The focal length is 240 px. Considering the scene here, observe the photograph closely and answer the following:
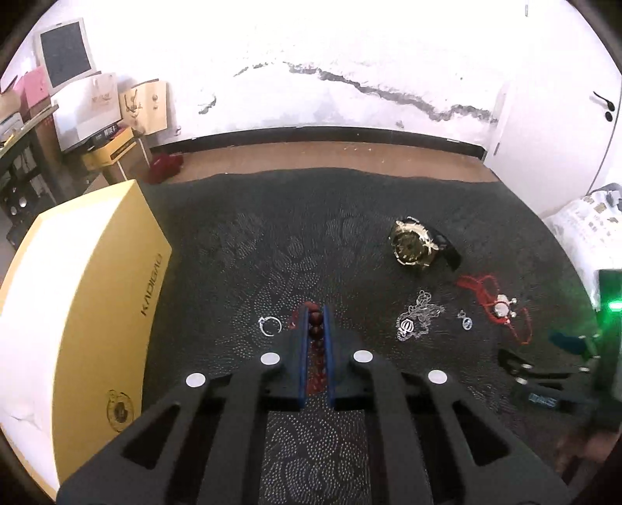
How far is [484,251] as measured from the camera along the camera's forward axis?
0.873 feet

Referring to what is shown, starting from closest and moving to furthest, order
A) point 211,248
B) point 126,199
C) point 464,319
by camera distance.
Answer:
point 126,199 < point 464,319 < point 211,248

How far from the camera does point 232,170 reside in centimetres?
121.6

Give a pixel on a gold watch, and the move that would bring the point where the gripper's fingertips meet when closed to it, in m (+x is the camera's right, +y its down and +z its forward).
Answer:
(412, 244), offset (0.104, -0.042, 0.101)

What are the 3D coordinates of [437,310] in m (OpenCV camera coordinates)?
(0.129, 0.060, 0.215)

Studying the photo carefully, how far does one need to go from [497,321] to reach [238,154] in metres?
1.492

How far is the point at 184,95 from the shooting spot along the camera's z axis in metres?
1.091

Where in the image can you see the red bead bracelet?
[315,326]

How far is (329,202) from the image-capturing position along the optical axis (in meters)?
0.320

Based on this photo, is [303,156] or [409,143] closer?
[303,156]

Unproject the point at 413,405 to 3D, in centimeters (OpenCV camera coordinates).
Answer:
(3.4, 5.1, 6.2)

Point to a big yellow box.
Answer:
[89, 311]

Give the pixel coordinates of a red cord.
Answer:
(490, 295)

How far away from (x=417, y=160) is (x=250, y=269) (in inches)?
56.14

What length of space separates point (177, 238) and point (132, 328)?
0.147m

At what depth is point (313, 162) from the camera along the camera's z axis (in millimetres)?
1258

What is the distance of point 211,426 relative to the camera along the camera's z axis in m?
0.056

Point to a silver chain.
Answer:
(418, 323)

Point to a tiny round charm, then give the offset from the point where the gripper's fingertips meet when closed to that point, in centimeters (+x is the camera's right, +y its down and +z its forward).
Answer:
(465, 321), offset (16.0, 3.7, 7.3)

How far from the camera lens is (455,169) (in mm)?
1294

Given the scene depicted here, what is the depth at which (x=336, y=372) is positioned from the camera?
0.074m

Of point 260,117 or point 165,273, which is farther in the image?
point 260,117

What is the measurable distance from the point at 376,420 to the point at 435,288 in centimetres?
21.6
